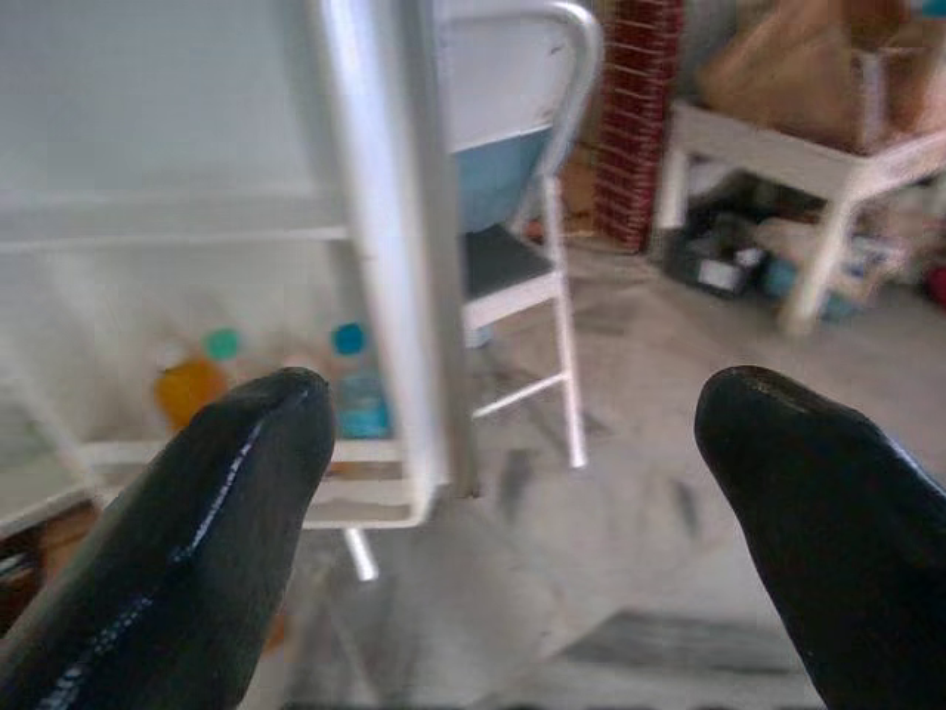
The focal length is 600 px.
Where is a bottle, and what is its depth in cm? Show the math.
Position in the image: (188, 383)
Edges: (155, 400), (203, 359)
Apparent span = sqrt((203 - 155)^2 + (400 - 359)^2) = 63 px
True span ≈ 6.1 cm
Distance = focal length * true span / apparent span = 600 * 6.1 / 63 = 58.1 cm
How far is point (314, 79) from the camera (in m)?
0.431
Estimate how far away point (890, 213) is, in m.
1.205
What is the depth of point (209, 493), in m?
0.063
